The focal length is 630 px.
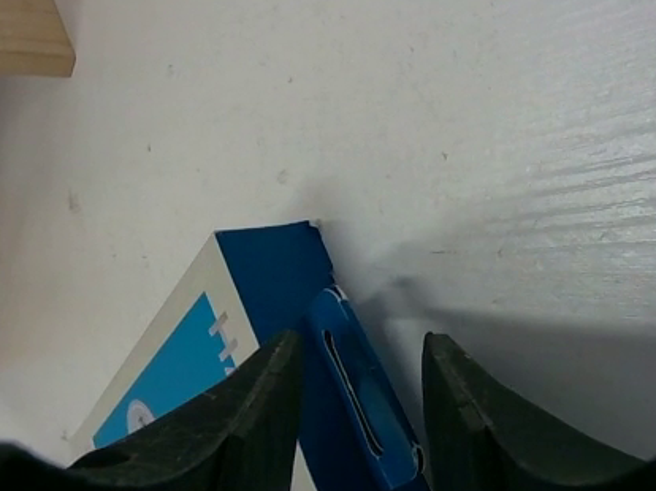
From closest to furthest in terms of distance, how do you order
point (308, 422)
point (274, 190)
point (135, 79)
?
point (308, 422) → point (274, 190) → point (135, 79)

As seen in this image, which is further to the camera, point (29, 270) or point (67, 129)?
point (29, 270)

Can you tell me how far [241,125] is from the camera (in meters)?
0.220

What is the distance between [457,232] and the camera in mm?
152

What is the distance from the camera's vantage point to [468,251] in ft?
0.491

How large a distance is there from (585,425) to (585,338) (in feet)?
0.063

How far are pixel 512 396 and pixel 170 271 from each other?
205 mm

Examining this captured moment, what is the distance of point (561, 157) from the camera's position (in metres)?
0.128

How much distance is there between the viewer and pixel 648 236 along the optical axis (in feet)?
0.381

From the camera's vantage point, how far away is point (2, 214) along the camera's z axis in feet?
1.607

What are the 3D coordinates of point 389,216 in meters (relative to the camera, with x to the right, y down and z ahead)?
(0.017, -0.008, 0.169)

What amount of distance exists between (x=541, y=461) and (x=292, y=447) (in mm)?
71

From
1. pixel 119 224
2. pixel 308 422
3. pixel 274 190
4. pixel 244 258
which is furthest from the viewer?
pixel 119 224

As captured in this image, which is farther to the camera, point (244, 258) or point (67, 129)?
point (67, 129)

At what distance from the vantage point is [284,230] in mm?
187

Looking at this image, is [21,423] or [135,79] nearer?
[135,79]

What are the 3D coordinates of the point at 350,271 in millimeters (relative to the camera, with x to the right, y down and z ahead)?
(7, 8, 184)

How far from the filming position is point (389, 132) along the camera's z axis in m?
0.166

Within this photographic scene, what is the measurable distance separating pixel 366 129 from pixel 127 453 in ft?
0.385

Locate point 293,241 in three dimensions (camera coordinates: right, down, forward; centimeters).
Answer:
(-1.0, -0.1, 18.7)

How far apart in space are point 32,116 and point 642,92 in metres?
0.381

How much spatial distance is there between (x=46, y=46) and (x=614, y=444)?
1.052 feet

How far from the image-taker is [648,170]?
0.376ft
